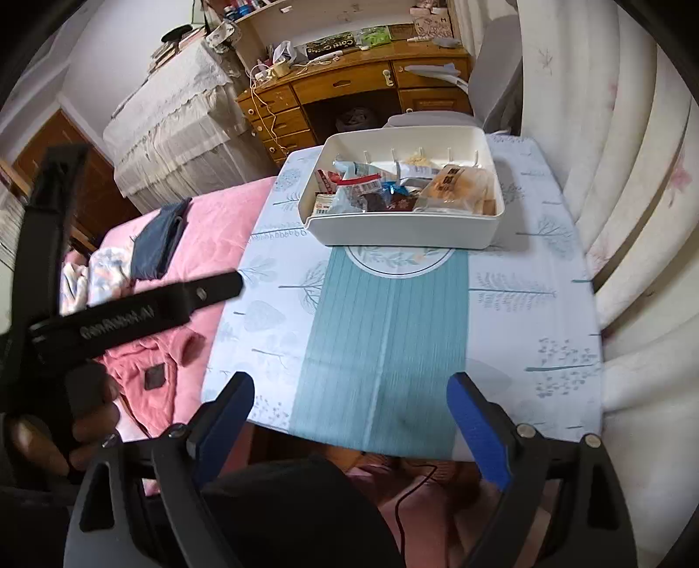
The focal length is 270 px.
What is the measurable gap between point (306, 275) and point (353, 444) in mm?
283

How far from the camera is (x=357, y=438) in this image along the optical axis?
322mm

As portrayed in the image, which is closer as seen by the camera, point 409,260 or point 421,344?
point 421,344

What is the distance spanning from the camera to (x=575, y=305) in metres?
0.301

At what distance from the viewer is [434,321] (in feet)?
1.182

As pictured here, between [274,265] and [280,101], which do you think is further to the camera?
[280,101]

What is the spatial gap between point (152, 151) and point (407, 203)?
1.914 m

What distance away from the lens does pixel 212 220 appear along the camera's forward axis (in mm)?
849

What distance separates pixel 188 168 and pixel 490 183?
5.954ft

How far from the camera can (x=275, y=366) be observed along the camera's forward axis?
399 millimetres

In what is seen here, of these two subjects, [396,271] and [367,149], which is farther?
[367,149]

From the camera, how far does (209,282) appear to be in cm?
12.7

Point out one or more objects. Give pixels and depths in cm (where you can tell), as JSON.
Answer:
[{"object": "cream curtain", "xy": [620, 174]}, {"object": "orange bread bag", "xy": [459, 188], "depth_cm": 33.9}, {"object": "teal striped runner", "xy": [385, 336], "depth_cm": 37.2}, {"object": "wooden desk", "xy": [349, 86], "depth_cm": 94.8}, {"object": "white plastic bin", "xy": [401, 232], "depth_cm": 37.9}]

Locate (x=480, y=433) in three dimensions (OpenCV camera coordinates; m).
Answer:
(0.051, 0.052, 0.087)

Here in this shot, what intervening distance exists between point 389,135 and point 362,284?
311mm

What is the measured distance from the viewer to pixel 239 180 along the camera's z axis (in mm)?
1487

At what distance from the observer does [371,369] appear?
0.358 meters

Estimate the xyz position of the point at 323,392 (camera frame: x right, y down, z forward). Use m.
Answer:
(-0.039, 0.130, 0.361)
